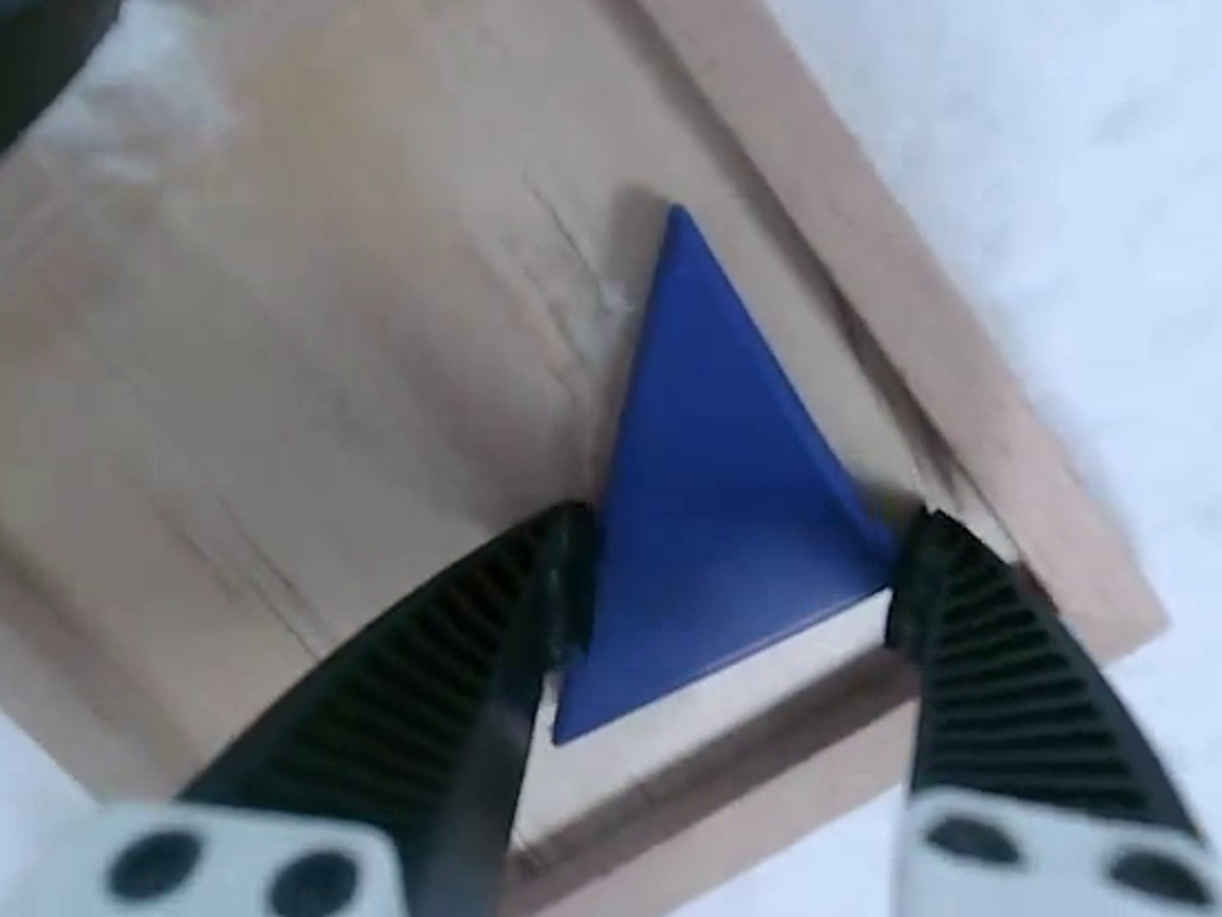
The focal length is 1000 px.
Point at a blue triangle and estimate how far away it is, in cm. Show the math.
Pixel: (742, 539)
Edges: (611, 472), (891, 533)
Size in the image = √((891 - 611)² + (533 - 472)²) = 287 px
Physical size ≈ 3.3 cm
Depth = focal length × physical size / size in the image = 1000 × 3.3 / 287 = 11.5 cm
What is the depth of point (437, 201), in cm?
10.7
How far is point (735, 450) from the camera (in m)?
0.111
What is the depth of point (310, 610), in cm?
12.1
